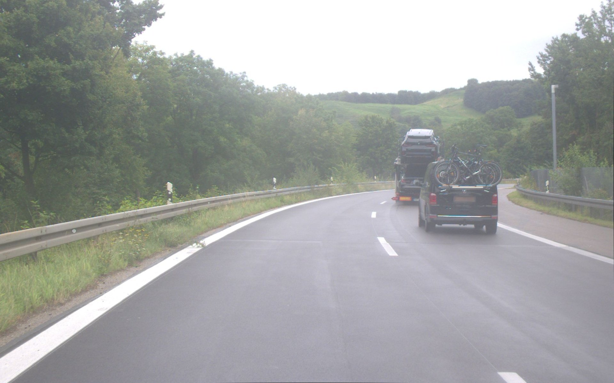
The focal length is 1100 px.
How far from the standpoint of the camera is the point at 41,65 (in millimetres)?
27939

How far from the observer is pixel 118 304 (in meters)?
12.6

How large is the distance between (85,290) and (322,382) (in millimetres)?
5779

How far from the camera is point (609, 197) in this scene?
4066 cm

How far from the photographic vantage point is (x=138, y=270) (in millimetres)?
16955

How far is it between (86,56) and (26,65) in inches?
62.5

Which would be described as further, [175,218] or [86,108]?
[86,108]

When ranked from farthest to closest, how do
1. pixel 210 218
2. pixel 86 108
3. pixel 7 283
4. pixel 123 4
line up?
1. pixel 123 4
2. pixel 86 108
3. pixel 210 218
4. pixel 7 283

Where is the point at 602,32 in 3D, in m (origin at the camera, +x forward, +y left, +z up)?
(57.08, -15.47, 8.07)

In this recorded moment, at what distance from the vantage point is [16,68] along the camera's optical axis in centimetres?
2797

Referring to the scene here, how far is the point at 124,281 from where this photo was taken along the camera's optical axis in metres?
15.2

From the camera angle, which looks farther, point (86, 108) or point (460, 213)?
point (86, 108)

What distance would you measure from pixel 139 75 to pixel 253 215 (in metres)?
32.9

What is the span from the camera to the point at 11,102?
29388 millimetres

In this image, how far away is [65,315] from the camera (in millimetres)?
11559

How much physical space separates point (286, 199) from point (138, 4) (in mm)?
11162

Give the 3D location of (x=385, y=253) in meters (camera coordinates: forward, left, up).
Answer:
(21.33, -1.56, -1.28)

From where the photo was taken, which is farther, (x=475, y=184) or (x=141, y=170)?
(x=141, y=170)

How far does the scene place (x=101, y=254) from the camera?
17.2 meters

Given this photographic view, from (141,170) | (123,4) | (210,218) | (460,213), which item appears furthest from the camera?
(141,170)

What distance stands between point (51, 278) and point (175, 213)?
474 inches

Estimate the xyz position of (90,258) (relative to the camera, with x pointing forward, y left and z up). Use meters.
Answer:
(16.06, 3.15, -1.03)

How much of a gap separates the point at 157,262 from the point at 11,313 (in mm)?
8370
